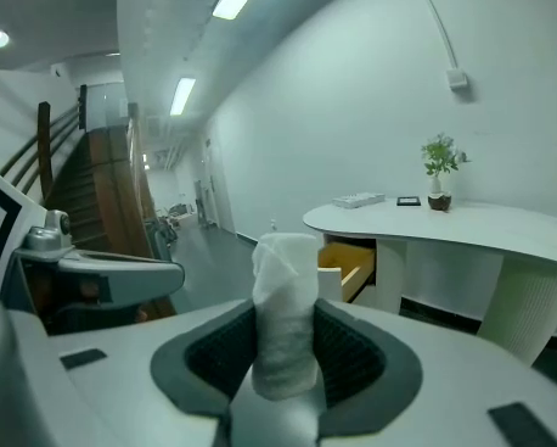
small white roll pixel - x=285, y=312
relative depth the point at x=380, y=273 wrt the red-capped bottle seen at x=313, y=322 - Red-capped bottle not found.
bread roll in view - No.
